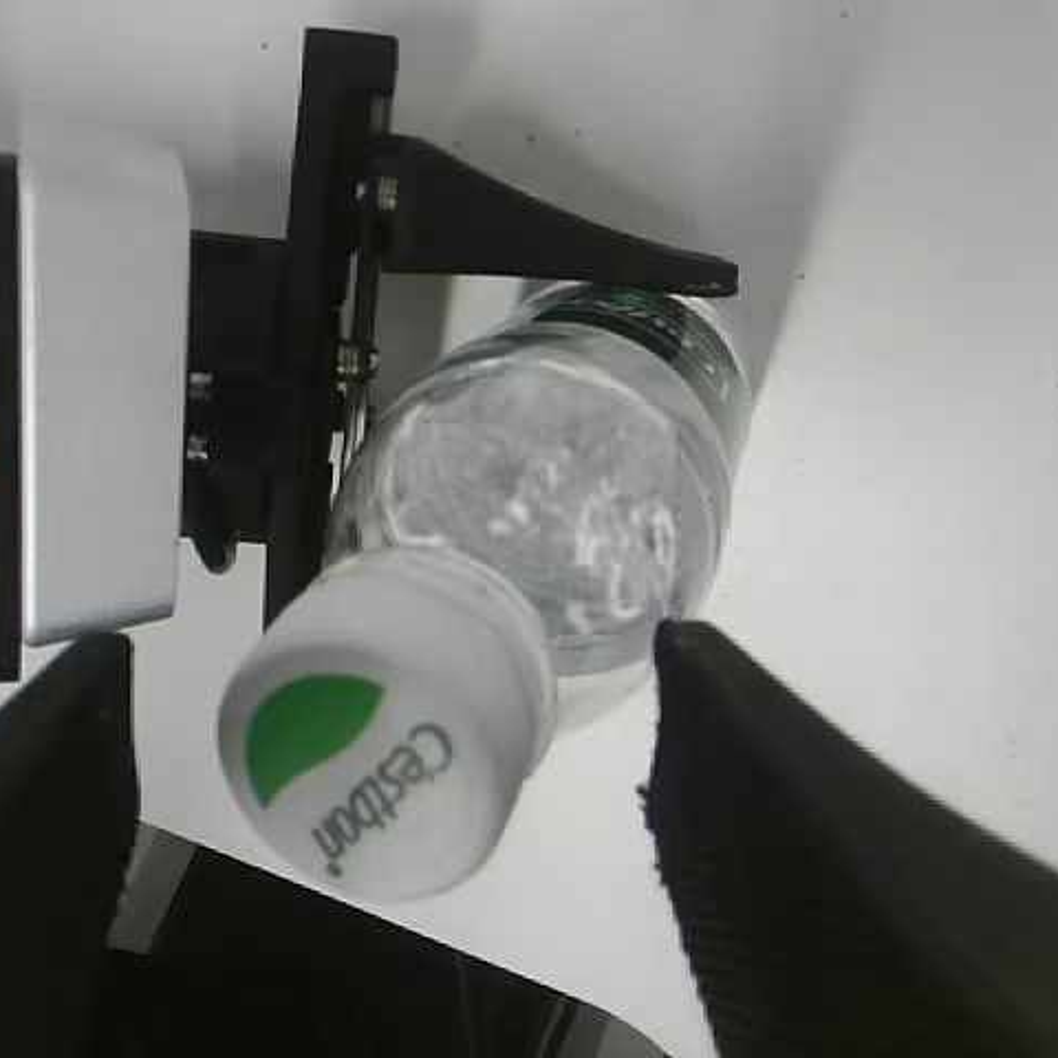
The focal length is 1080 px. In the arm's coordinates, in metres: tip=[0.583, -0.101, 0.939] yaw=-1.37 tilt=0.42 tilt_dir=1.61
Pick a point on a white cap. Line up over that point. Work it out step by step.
White cap: pixel (386, 721)
Spot straight below the gripper: (393, 715)
Gap right in the picture ≈ 0.005 m
Gap up in the picture ≈ 0.009 m
Picture right, in the arm's axes = (cos(yaw), sin(yaw)) = (cos(-1.37), sin(-1.37)) = (0.199, -0.980)
Picture up, in the arm's axes = (-sin(yaw), cos(yaw)) = (0.980, 0.199)
Move = gap right × picture right + gap up × picture up = 0.005 × (0.199, -0.980) + 0.009 × (0.980, 0.199) = (0.010, -0.003) m
New position = tip + move = (0.583, -0.101) + (0.010, -0.003) = (0.593, -0.104) m
Length of the move = √(0.010² + (-0.003)²) = 0.010 m
Lined up before the move (within 0.02 m)? 0.010 < 0.02, so yes
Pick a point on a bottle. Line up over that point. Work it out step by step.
Bottle: pixel (527, 512)
Spot straight below the gripper: (393, 715)
Gap right in the picture ≈ 0.005 m
Gap up in the picture ≈ 0.012 m
Picture right, in the arm's axes = (cos(yaw), sin(yaw)) = (cos(-1.37), sin(-1.37)) = (0.199, -0.980)
Picture up, in the arm's axes = (-sin(yaw), cos(yaw)) = (0.980, 0.199)
Move = gap right × picture right + gap up × picture up = 0.005 × (0.199, -0.980) + 0.012 × (0.980, 0.199) = (0.013, -0.003) m
New position = tip + move = (0.583, -0.101) + (0.013, -0.003) = (0.596, -0.104) m
Length of the move = √(0.013² + (-0.003)²) = 0.013 m
Lined up before the move (within 0.02 m)? 0.013 < 0.02, so yes
